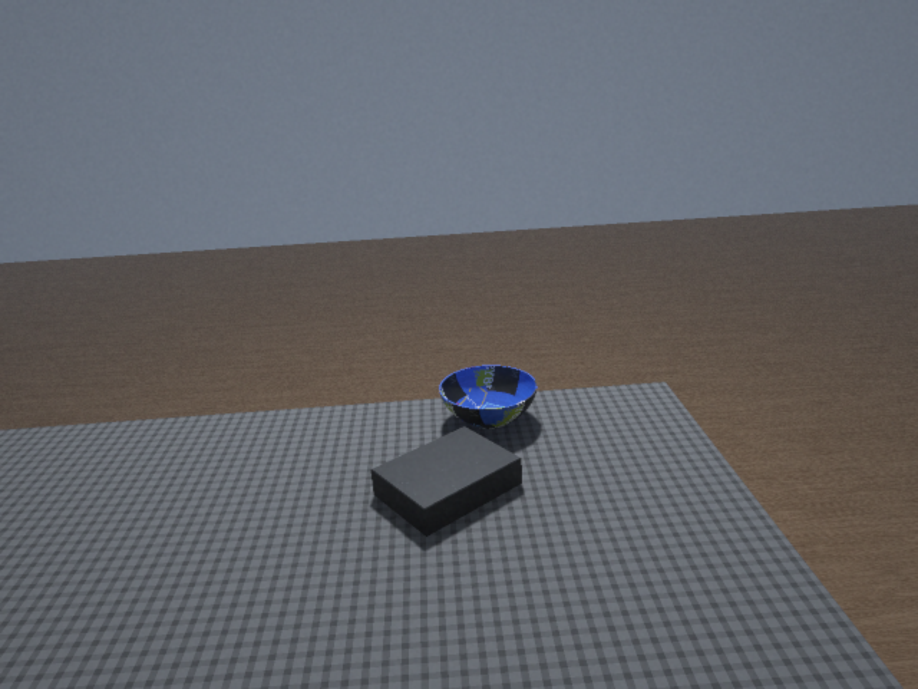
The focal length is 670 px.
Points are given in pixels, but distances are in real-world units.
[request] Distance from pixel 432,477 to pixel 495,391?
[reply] roughly 16.9 cm
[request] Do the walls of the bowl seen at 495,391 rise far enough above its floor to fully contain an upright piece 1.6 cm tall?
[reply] yep
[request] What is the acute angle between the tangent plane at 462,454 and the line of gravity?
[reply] roughly 90°
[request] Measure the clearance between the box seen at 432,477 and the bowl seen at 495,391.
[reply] roughly 1.4 cm
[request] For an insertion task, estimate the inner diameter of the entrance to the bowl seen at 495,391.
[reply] roughly 8.8 cm
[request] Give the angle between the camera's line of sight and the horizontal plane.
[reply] roughly 23°
